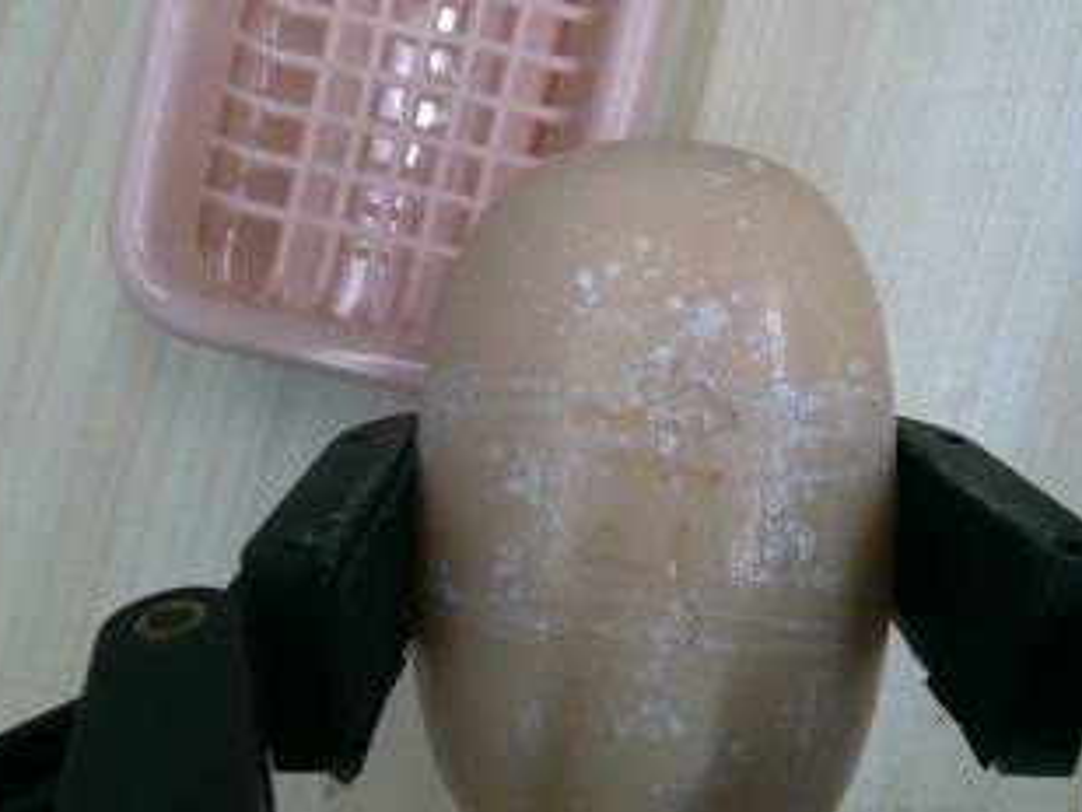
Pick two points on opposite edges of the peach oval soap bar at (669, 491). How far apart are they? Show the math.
Real size ≈ 4.9 cm
Edge pixels: (422, 486), (894, 496)
Size in the image = √((894 − 422)² + (496 − 486)²) = 472 px
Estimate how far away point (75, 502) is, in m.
0.164
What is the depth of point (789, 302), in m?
0.074
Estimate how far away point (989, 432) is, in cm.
15.6
